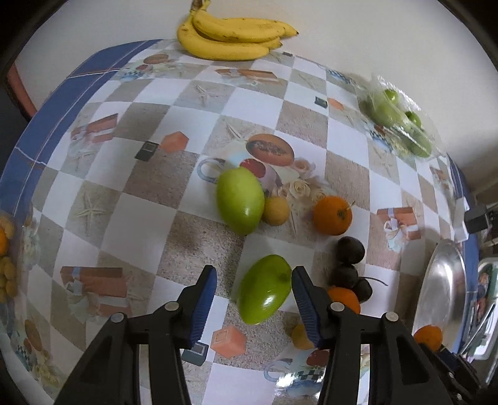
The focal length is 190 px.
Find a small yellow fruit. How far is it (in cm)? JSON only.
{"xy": [275, 210], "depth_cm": 15.6}
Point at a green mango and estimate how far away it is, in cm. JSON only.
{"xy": [265, 289], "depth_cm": 12.5}
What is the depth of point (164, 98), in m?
0.20
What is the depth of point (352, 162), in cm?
20.9
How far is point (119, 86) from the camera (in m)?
0.20
